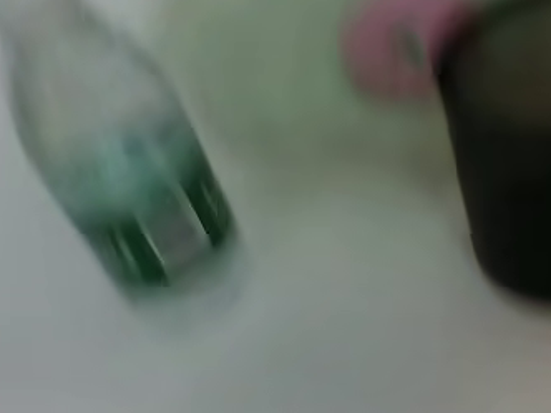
**Question:** What depth would a depth sensor at the camera report for the spot at pixel (443,400)? Use a full sentence.
**Answer:** The camera's distance to the spot at pixel (443,400) comes out to 37.0 centimetres.

**Question:** Camera distance of the spot at pixel (238,148)? Use a full sentence.
**Answer:** The z-distance from the camera to the spot at pixel (238,148) is 51.0 centimetres.

**Question:** Could you check which is nearer to the camera, the spot at pixel (264,327) or the spot at pixel (473,145)? Use a full sentence.
**Answer:** Between the spot at pixel (264,327) and the spot at pixel (473,145), the lens is nearest to the spot at pixel (473,145).

**Question:** Depth of the spot at pixel (389,405) from the viewer? Use a full sentence.
**Answer:** In camera coordinates, the spot at pixel (389,405) has a depth of 37.5 centimetres.

**Question:** What's the z-distance of the spot at pixel (367,252) from the camera? Use a full sentence.
**Answer:** From where the picture was taken, the spot at pixel (367,252) is about 43.4 centimetres away.

**Question:** How far is the spot at pixel (324,369) from me, looking through this camera? Use a full sentence.
**Answer:** From the viewpoint of this photo, the spot at pixel (324,369) is 39.5 centimetres away.

**Question:** Can you estimate how far the spot at pixel (473,145) is from the spot at pixel (324,369)? Use a full sentence.
**Answer:** As the crow flies, the spot at pixel (324,369) to the spot at pixel (473,145) is 11.7 centimetres.

